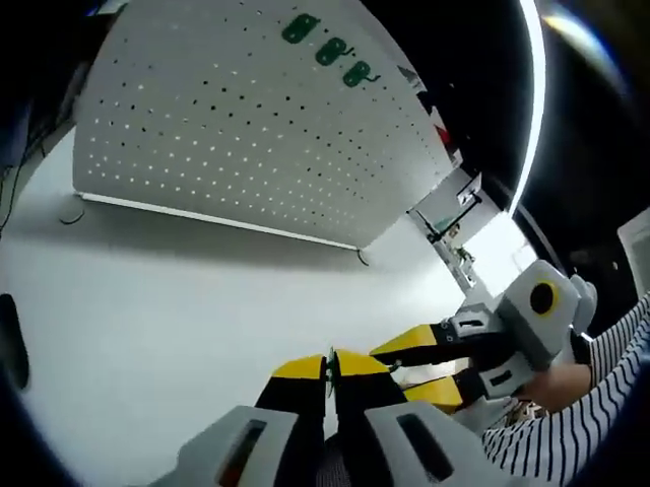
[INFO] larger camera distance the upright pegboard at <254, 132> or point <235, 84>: The upright pegboard at <254, 132>
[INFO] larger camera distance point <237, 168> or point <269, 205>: Point <269, 205>
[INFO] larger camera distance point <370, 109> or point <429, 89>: Point <429, 89>
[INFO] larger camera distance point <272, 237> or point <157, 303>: Point <272, 237>
